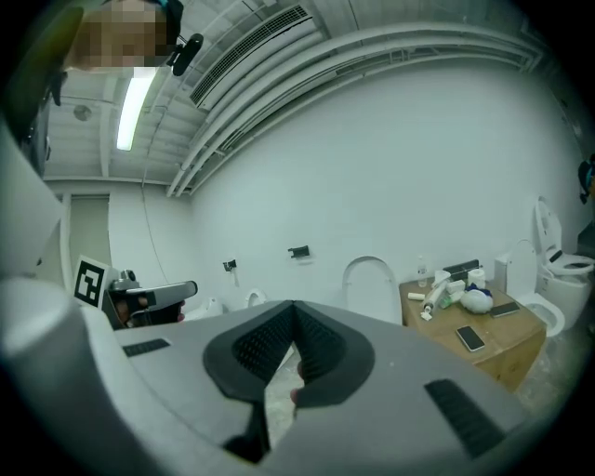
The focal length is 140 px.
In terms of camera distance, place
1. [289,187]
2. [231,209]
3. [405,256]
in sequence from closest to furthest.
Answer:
[405,256], [289,187], [231,209]

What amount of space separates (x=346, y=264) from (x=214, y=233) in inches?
80.22

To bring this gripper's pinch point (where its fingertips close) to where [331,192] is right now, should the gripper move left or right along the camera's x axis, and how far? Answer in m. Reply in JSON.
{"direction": "right", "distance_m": 0.323}

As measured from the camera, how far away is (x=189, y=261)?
7.583 ft

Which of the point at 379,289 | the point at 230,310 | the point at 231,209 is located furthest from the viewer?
the point at 230,310

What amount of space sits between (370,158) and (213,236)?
238.8cm

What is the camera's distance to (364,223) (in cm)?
105.5

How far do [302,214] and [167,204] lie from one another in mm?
2711

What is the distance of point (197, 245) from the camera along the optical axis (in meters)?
2.513

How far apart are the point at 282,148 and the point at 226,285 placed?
2157 millimetres

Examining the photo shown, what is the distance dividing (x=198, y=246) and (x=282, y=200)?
2189 millimetres

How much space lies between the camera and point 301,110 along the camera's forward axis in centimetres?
123.6

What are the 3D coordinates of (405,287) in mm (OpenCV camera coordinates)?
(821, 404, 843)

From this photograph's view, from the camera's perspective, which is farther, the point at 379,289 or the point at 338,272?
the point at 338,272

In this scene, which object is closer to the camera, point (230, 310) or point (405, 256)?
point (405, 256)

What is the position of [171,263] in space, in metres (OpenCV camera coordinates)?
(-2.240, 0.549, 2.033)

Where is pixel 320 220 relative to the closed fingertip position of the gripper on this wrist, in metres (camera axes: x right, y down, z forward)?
(0.234, -0.166, 1.135)

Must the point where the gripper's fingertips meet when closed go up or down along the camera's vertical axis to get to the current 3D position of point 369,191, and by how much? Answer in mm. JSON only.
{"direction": "up", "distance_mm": 383}

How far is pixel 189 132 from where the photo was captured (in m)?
1.445

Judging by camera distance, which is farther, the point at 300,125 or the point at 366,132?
the point at 300,125

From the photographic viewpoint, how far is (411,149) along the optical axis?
812 millimetres

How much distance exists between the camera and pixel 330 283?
1.230 meters

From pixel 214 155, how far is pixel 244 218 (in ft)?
4.436

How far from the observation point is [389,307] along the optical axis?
28.78 inches

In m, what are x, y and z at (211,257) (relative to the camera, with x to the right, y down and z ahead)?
(-1.478, 0.437, 2.254)

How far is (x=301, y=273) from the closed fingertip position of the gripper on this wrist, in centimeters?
132.0

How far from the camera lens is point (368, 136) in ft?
3.163
